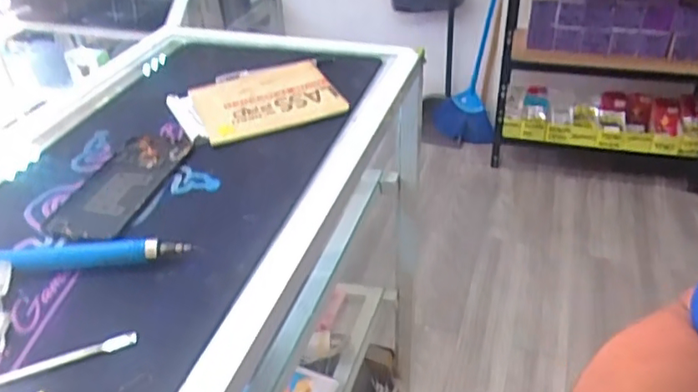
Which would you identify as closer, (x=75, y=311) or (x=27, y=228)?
(x=75, y=311)

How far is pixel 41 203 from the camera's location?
21.74 inches

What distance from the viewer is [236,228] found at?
507 millimetres

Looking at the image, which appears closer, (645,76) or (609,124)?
(609,124)

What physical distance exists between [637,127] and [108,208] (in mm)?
2228

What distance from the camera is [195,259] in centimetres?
47.0

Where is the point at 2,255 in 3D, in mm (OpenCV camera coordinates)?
(-279, 48, 475)

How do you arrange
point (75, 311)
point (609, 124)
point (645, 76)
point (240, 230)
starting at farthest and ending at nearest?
point (645, 76)
point (609, 124)
point (240, 230)
point (75, 311)

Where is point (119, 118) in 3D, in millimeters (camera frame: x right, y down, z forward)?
(-266, -91, 685)

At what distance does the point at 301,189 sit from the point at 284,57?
477mm

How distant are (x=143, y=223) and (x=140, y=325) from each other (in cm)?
12.9

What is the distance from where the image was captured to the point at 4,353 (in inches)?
16.21

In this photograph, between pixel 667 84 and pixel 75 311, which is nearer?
pixel 75 311

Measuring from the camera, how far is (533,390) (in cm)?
172.4

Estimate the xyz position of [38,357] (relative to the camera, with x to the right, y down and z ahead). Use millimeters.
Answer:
(-212, 111, 404)

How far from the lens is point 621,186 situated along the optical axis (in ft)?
7.601

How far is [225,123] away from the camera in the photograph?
66.1 centimetres

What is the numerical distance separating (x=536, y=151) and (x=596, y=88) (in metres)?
0.380

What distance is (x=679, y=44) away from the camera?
2332mm

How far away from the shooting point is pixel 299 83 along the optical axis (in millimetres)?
728

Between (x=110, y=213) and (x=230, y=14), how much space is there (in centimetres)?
200.3

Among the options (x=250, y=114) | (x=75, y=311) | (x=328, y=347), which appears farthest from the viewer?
(x=328, y=347)

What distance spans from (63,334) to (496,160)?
7.258 ft
